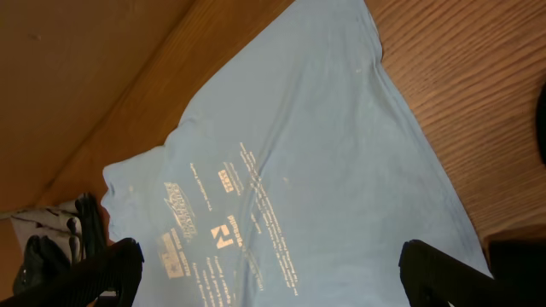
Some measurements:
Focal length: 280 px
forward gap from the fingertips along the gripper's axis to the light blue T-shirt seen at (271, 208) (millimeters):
300
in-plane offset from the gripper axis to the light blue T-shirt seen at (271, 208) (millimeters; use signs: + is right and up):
(-1, -198)
